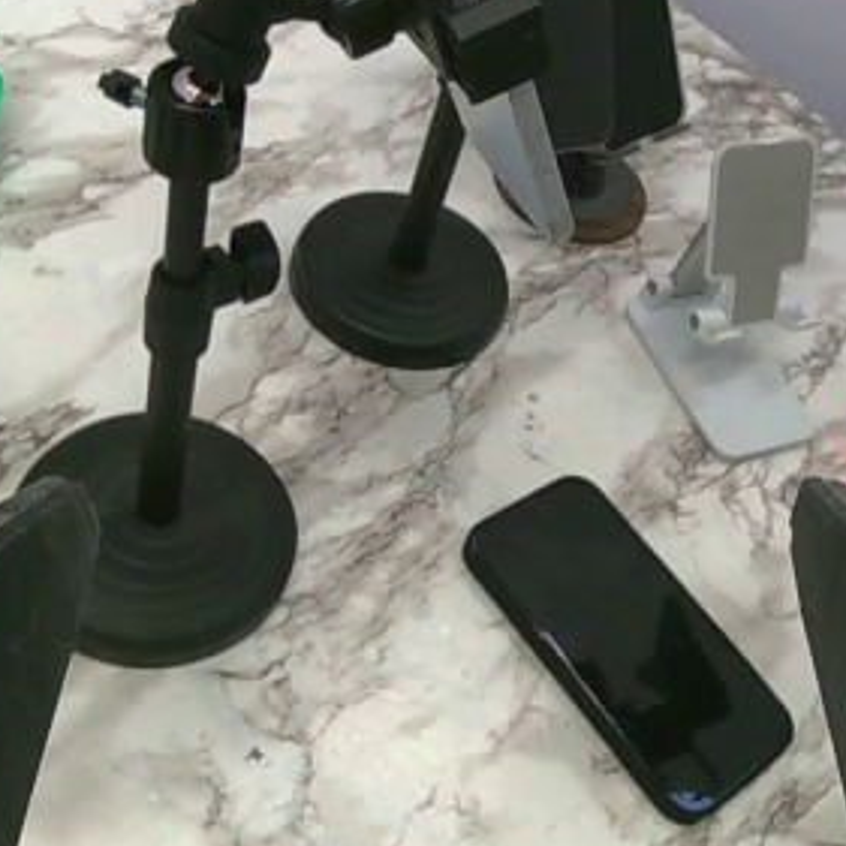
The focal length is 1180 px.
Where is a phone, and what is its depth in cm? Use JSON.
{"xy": [675, 702], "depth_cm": 48.1}
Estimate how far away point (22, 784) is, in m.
0.127
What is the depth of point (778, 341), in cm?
66.3
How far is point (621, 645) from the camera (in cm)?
49.2
